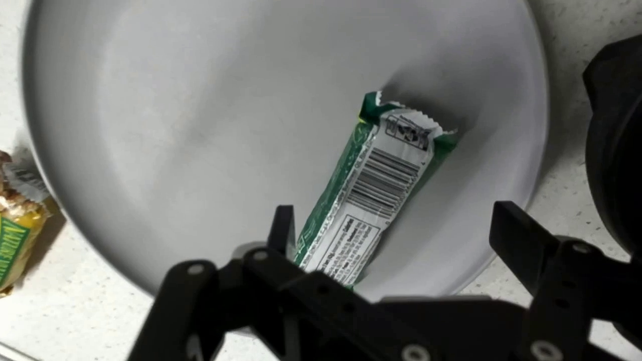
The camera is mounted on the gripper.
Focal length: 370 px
What is the range offset of the spot at pixel 189,234 behind the green wrapped bar located at 374,182?

5.5 centimetres.

What is the range offset of the spot at pixel 368,91 behind the spot at pixel 473,323?

9.9 centimetres.

How far is the spot at pixel 270,112 away from the spot at pixel 189,234?

9.9 centimetres.

Which is closer to where the photo was taken from, the spot at pixel 270,112 or the spot at pixel 319,282?

The spot at pixel 319,282.

what is distance of the spot at pixel 335,258 to the camera

19.9 centimetres.

